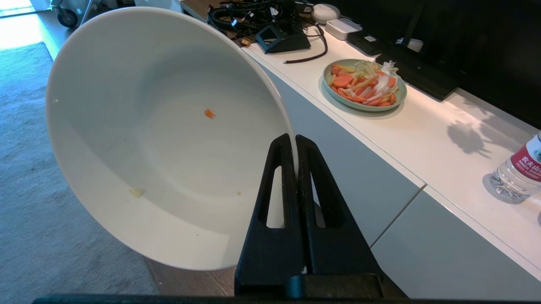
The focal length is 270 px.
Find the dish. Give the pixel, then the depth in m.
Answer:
(160, 135), 0.182 m

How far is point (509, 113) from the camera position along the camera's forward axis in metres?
0.649

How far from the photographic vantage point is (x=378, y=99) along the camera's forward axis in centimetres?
59.6

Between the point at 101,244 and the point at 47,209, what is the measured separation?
22.7 cm

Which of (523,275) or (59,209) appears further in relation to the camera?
(59,209)

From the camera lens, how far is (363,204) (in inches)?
24.64

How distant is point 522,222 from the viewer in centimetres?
45.2

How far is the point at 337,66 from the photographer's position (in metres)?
0.678

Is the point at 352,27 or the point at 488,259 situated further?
the point at 352,27

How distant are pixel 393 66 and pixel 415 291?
1.795ft

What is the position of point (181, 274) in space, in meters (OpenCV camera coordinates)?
(-0.237, 0.327, 0.733)

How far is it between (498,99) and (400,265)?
47.7 cm

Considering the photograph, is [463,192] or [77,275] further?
[77,275]

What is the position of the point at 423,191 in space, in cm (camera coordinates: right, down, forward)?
(27.8, 6.7, 48.5)

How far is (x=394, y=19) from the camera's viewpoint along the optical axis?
0.800 m

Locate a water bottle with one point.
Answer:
(517,173)

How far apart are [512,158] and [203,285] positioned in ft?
2.414

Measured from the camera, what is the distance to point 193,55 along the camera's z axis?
0.146m

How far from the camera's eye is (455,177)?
0.509 meters
